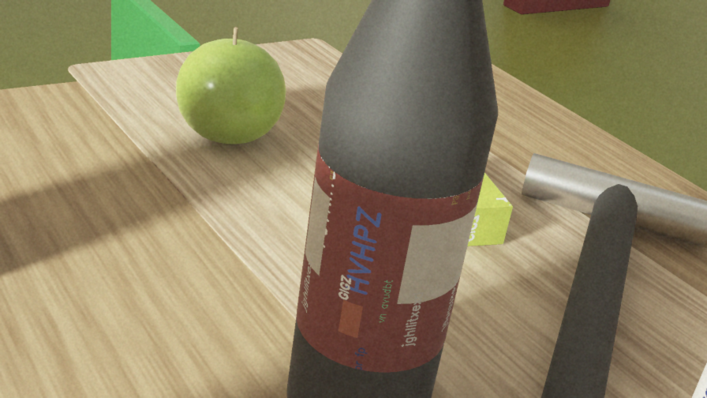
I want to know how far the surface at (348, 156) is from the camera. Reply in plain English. It's 29.8 cm away.
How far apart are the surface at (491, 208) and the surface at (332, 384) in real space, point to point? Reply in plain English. Approximately 17.8 cm.
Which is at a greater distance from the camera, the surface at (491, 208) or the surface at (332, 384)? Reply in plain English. Farther: the surface at (491, 208)
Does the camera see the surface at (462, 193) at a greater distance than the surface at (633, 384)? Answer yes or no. No
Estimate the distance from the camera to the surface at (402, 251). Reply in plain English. The camera is 30.8 cm from the surface at (402, 251).
